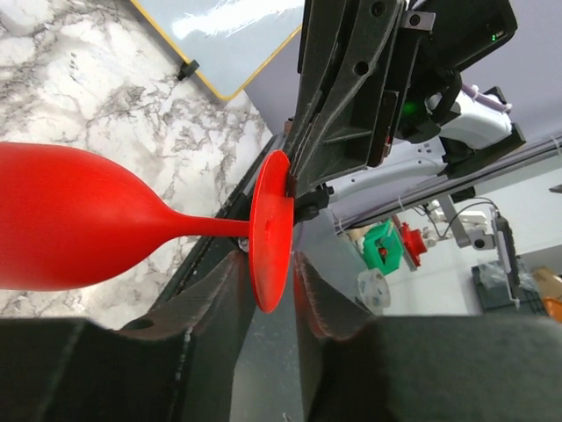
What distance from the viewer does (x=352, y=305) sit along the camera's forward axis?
88mm

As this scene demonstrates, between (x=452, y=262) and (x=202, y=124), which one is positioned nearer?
(x=202, y=124)

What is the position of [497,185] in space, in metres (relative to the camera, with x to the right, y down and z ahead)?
(2.138, -0.302, 3.413)

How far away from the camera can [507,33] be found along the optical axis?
0.25 metres

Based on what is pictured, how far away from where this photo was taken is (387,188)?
868 mm

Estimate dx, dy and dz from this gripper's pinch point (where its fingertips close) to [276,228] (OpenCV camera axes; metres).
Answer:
(0.003, -0.013, 0.018)

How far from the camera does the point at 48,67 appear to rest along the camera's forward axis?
381 mm

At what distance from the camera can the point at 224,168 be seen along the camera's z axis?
601mm

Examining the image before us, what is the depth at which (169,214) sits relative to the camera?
0.17m

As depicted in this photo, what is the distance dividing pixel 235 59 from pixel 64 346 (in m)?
0.65

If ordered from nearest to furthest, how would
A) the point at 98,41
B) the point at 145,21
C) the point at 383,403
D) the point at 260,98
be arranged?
the point at 383,403
the point at 98,41
the point at 145,21
the point at 260,98

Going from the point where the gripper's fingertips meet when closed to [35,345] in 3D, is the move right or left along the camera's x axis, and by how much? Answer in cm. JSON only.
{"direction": "left", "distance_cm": 1.6}

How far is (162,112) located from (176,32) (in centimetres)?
14.6

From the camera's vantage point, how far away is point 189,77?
0.61 metres

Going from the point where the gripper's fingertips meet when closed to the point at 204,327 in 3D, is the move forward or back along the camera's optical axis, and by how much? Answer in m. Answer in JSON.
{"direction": "back", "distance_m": 0.075}

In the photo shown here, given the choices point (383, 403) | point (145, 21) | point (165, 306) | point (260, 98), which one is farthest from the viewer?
point (260, 98)

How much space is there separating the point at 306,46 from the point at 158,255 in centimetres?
31.1

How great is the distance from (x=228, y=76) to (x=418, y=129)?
0.40m

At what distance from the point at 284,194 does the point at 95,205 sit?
90mm

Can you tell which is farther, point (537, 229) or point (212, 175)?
point (537, 229)

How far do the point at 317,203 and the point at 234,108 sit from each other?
0.31m

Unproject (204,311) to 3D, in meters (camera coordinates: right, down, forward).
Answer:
(-0.019, 0.023, 0.082)

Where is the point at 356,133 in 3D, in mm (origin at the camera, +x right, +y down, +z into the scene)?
(45, -51, 214)

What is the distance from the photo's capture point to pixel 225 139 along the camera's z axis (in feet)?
2.09

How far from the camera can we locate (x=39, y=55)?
0.38 metres

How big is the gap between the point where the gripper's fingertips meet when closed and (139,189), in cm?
7.3

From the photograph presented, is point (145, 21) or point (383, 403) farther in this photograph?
point (145, 21)
